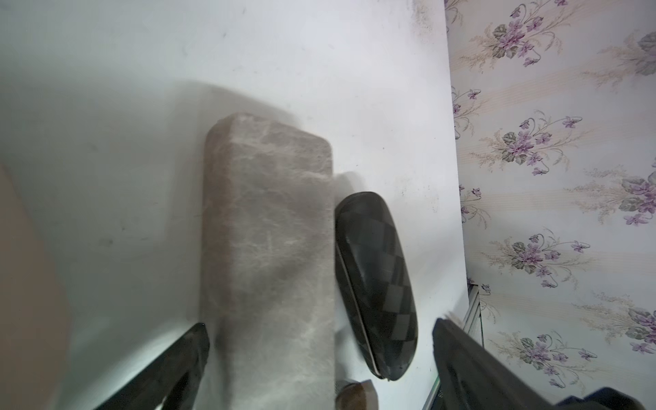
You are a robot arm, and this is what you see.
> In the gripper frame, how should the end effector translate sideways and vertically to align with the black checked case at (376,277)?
To line the gripper up with the black checked case at (376,277) in its own frame, it should move 3.7 cm right and 3.5 cm down.
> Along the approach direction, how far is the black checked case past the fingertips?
Looks like 6.6 cm.
